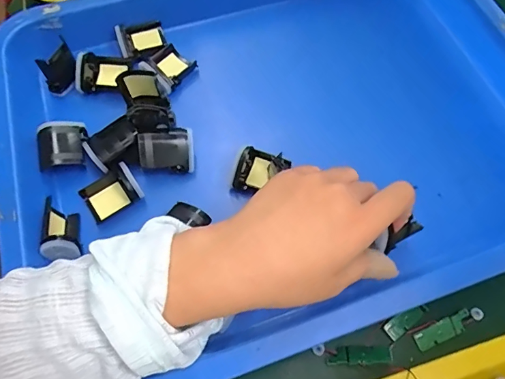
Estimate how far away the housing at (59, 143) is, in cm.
33.7
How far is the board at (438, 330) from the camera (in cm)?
29.7
